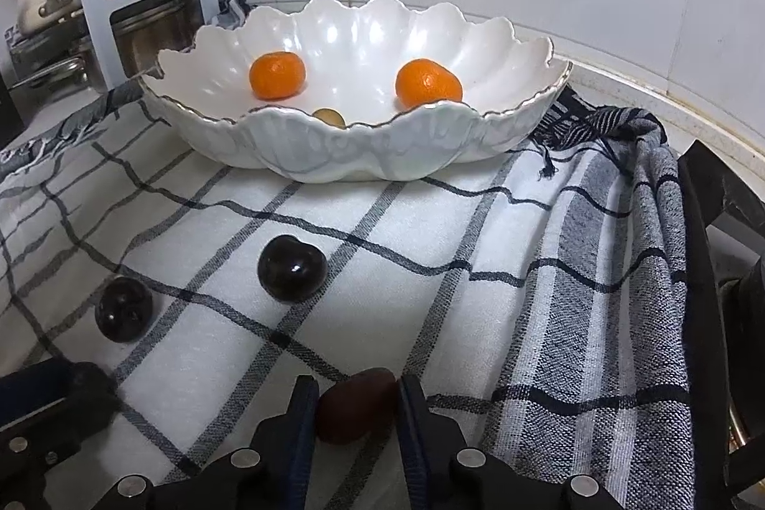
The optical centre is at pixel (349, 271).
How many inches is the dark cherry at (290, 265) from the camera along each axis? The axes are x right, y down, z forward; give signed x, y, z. (-1.0, -0.3, 5.9)
